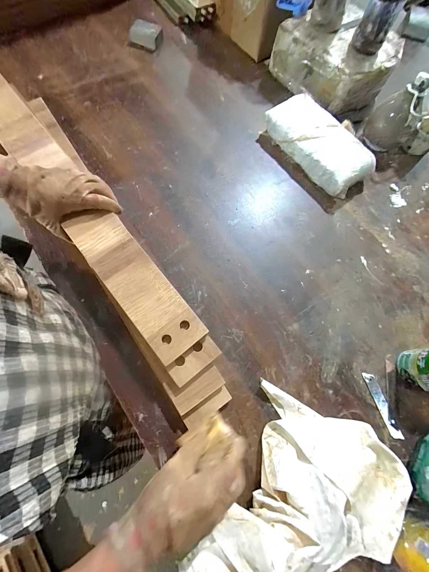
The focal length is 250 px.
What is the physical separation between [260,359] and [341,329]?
15.2cm

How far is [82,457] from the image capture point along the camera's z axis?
343mm

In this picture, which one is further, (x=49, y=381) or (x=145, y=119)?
(x=145, y=119)

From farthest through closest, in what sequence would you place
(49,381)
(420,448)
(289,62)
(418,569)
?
(289,62) → (420,448) → (418,569) → (49,381)

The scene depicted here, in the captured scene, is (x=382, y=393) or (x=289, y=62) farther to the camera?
(x=289, y=62)

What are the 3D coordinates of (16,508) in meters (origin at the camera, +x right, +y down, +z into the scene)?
(-0.126, 0.142, 0.156)

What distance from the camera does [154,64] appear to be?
581 millimetres

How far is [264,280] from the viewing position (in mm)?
444

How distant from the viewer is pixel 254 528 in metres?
0.30

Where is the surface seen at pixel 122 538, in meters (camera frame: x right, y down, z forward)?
(-0.088, 0.240, 0.233)

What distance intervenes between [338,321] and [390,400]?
143mm

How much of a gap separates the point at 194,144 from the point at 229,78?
221 mm

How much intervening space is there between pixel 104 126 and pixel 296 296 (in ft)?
1.79

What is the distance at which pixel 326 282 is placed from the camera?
451 mm

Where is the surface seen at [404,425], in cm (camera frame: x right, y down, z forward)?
(29.6, 21.7, 38.3)

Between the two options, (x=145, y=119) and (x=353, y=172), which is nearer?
(x=353, y=172)

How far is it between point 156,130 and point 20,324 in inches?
19.96

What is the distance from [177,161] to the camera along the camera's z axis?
20.25 inches

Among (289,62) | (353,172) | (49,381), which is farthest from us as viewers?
(289,62)

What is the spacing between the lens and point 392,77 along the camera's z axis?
25.24 inches

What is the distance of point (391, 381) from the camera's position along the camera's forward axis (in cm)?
39.8

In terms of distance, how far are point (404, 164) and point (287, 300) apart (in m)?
0.42

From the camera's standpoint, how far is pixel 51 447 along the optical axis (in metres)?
0.19
